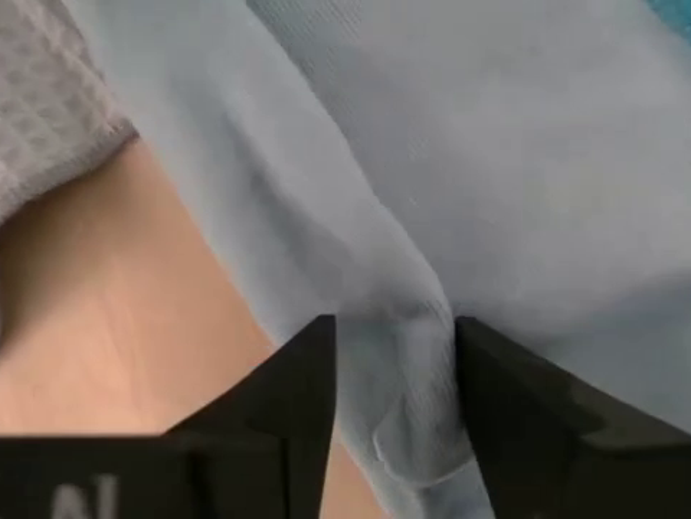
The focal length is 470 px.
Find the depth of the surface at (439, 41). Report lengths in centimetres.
About 10.5 cm.
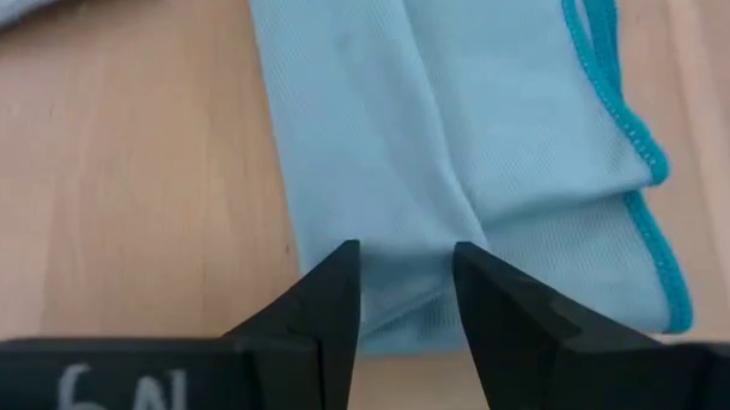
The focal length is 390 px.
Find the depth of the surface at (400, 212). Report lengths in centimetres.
About 11.4 cm.
